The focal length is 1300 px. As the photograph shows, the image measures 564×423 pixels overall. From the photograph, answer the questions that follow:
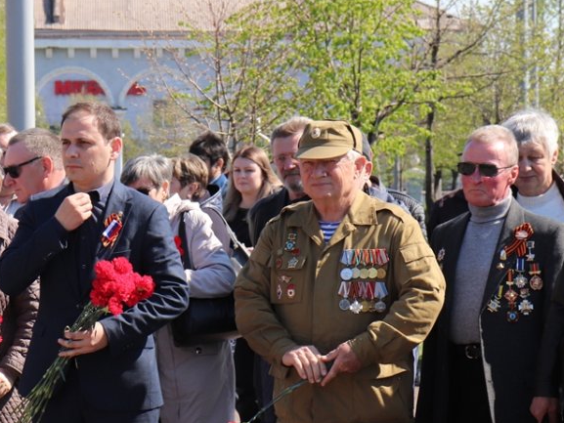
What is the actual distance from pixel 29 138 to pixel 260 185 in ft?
12.0

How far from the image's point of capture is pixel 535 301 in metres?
5.55

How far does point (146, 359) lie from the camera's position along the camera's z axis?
5401 millimetres

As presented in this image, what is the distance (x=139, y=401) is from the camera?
17.4 feet

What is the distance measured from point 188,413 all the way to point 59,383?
1.58 meters

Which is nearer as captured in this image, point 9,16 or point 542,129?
point 542,129

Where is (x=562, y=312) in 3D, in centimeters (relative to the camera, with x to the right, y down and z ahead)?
(111, 40, 528)

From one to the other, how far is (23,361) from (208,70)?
24.7 m

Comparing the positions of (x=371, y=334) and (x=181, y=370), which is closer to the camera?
(x=371, y=334)

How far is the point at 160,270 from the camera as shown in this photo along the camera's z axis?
545cm

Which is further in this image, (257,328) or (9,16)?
(9,16)

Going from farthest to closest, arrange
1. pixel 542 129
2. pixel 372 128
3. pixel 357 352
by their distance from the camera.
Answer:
pixel 372 128
pixel 542 129
pixel 357 352

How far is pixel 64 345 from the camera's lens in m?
5.15

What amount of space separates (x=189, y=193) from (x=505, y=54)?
951 inches

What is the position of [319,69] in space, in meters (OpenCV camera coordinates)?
(0.70, -2.70, 25.10)

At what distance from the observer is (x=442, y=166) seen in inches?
1686

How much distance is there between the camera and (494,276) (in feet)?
18.4

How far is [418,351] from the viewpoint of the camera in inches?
422

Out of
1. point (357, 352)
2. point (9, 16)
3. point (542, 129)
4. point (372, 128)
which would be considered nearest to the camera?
point (357, 352)

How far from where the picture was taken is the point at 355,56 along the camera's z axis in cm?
2482

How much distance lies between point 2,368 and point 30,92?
4126 millimetres

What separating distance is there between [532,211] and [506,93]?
91.9ft

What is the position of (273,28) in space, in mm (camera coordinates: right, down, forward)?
(-177, -3591, 25777)
